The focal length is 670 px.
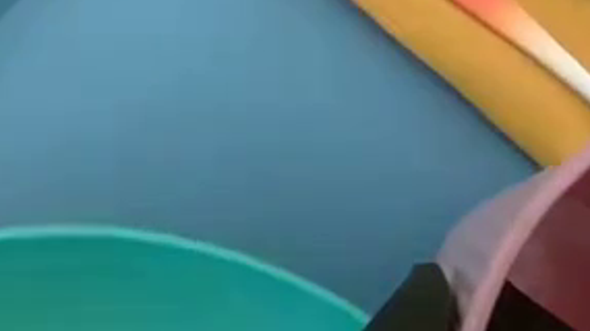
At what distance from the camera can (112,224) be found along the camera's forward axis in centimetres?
18.8

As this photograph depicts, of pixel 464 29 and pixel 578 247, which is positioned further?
pixel 464 29

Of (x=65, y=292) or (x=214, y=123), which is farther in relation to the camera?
(x=214, y=123)

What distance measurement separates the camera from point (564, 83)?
7.15 inches

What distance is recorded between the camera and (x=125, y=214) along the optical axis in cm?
18.9

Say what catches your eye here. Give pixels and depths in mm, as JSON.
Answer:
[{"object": "yellow-orange napkin", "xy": [547, 29], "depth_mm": 183}]

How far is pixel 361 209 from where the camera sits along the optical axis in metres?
0.19

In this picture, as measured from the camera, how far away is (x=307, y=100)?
19.2 cm

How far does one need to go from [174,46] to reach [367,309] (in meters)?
0.09

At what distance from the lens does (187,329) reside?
0.17 m

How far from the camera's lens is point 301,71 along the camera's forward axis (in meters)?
0.19

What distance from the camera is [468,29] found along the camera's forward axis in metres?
0.18

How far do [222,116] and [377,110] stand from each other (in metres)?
0.04

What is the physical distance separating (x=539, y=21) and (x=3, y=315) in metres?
0.16

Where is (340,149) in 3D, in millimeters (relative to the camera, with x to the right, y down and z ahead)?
(14, -4, 191)

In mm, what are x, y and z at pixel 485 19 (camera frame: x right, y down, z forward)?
(53, -41, 182)

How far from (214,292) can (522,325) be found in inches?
3.92
